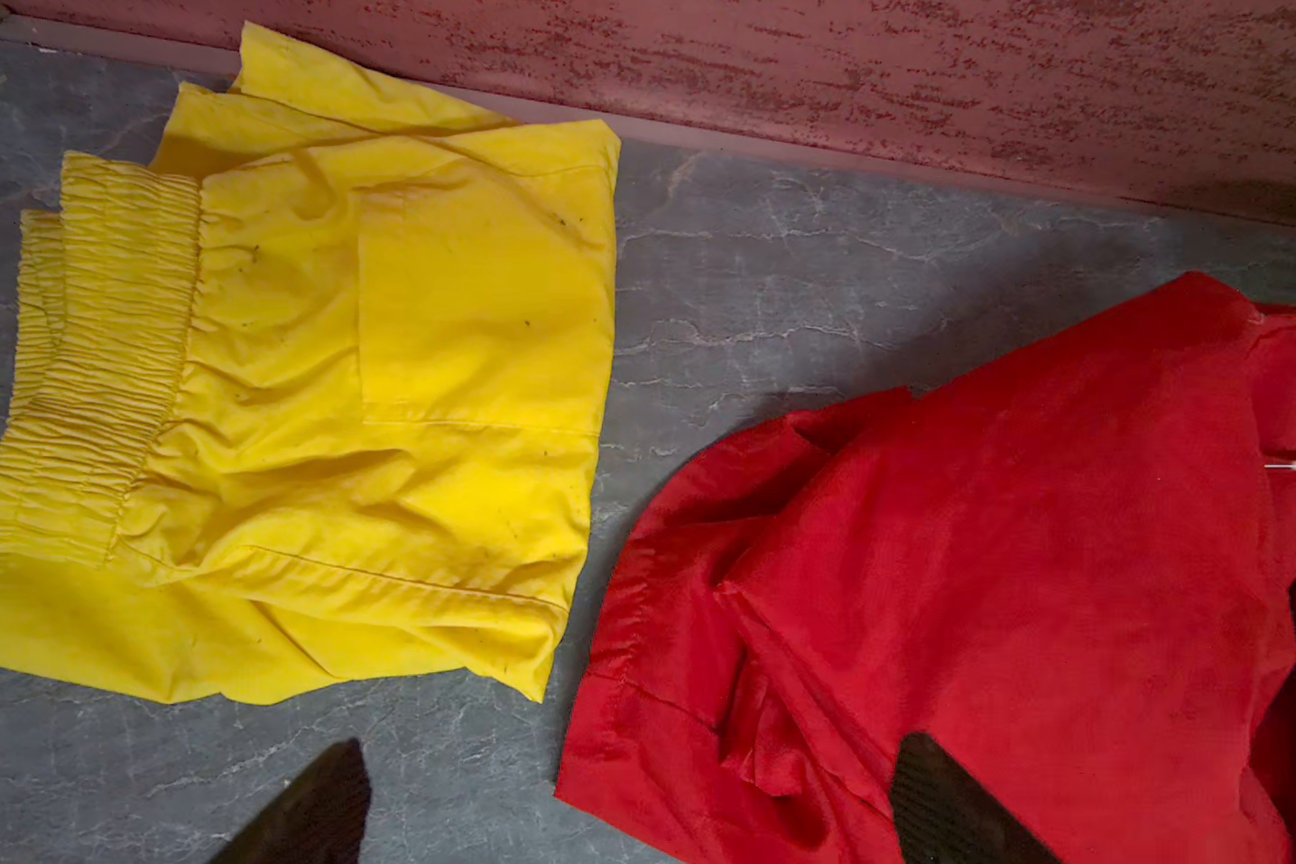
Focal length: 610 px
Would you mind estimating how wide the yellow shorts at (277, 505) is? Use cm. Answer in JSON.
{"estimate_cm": 27.9}
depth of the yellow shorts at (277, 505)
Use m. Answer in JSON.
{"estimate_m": 0.273}
